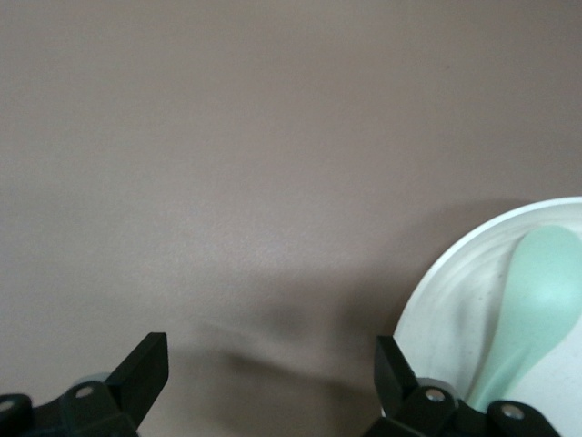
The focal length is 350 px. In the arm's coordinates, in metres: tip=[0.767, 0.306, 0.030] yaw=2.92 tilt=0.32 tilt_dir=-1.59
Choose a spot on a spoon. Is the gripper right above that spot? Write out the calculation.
Spoon: pixel (532, 309)
Going straight down, the gripper lands at: (278, 348)
Offset right in the picture ≈ 0.130 m
Offset up in the picture ≈ 0.018 m
Picture right, in the arm's axes = (cos(yaw), sin(yaw)) = (cos(2.92), sin(2.92)) = (-0.976, 0.220)
Picture up, in the arm's axes = (-sin(yaw), cos(yaw)) = (-0.220, -0.976)
Move = offset right × picture right + offset up × picture up = 0.130 × (-0.976, 0.220) + 0.018 × (-0.220, -0.976) = (-0.131, 0.011) m
New position = tip + move = (0.767, 0.306) + (-0.131, 0.011) = (0.636, 0.317) m
Distance to move = √((-0.131)² + 0.011²) = 0.131 m
Lined up (within 0.02 m)? 0.131 ≥ 0.02, so no
